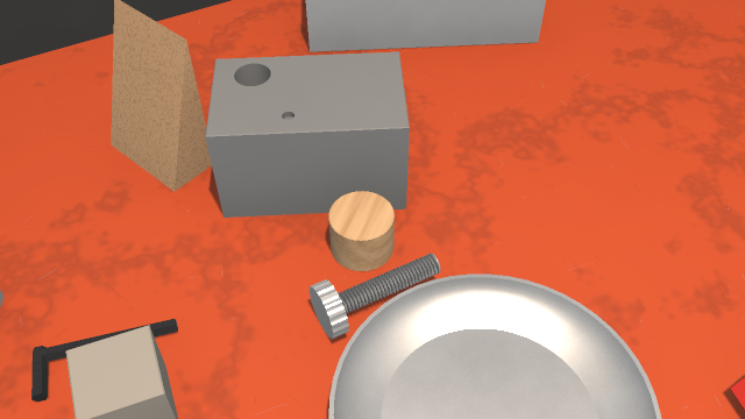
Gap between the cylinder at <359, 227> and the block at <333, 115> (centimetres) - 1 centimetre
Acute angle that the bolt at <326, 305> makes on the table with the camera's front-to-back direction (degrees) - 63 degrees
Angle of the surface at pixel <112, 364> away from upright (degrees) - 90 degrees
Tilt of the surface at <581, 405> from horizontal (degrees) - 0 degrees
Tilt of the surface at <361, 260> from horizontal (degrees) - 90 degrees
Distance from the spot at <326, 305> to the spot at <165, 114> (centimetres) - 16 centimetres
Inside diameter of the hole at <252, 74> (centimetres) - 2 centimetres
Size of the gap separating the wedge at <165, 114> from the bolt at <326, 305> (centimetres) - 12 centimetres
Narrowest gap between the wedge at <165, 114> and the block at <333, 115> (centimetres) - 1 centimetre
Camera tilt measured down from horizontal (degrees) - 48 degrees
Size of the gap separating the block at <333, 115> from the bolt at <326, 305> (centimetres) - 5 centimetres
